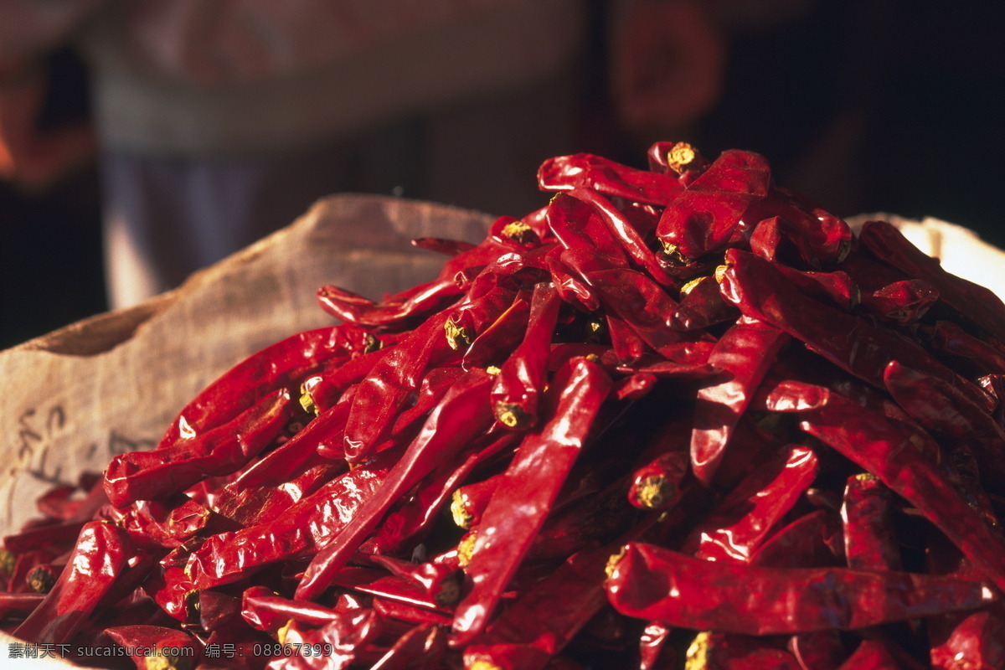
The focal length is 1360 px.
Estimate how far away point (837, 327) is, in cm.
30.5
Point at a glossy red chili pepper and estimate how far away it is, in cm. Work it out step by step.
Position in the image: (775, 595)
Edge pixels: (607, 589), (993, 600)
Size in pixels = √((993 - 607)² + (600 - 589)²) = 386 px
Physical size ≈ 8.0 cm
Depth = focal length · physical size / size in pixels = 1360 · 8.0 / 386 = 28.2 cm
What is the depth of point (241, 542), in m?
0.320
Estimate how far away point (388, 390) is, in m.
0.328
